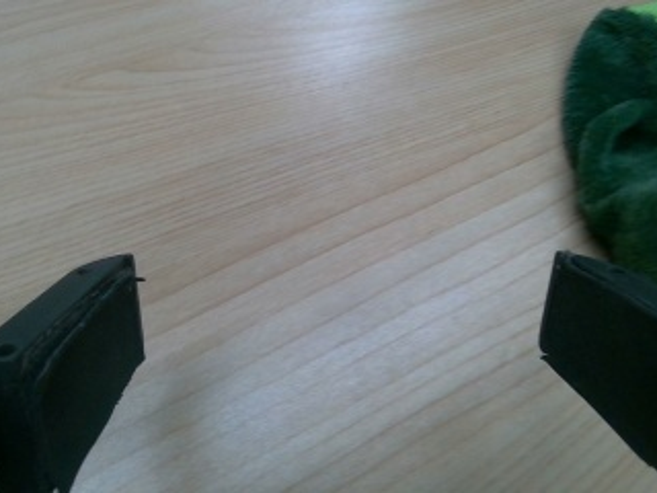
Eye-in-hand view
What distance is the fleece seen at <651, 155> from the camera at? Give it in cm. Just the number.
16.8
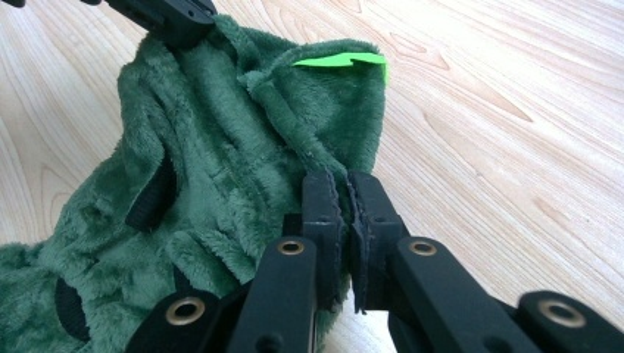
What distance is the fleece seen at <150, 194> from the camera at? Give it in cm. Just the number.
13.7
